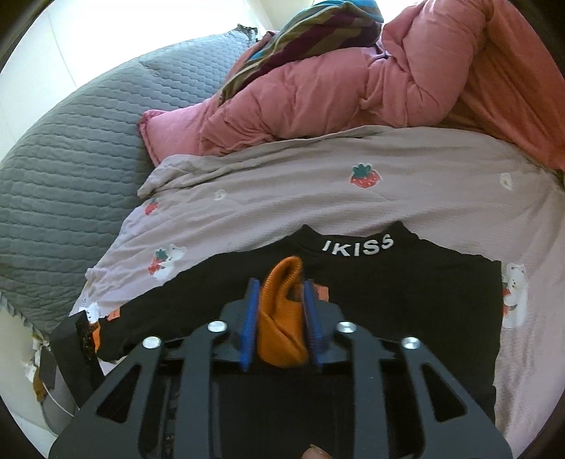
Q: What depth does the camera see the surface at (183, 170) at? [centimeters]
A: 58.0
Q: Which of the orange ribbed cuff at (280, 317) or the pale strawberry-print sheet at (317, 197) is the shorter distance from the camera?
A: orange ribbed cuff
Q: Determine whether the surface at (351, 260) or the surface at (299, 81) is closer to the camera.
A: surface at (351, 260)
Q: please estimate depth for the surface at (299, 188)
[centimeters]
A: 38.3
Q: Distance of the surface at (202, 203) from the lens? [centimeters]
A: 48.0
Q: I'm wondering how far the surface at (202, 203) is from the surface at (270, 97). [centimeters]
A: 28.9
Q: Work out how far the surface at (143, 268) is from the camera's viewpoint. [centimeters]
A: 40.6
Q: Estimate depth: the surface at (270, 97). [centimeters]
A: 41.4
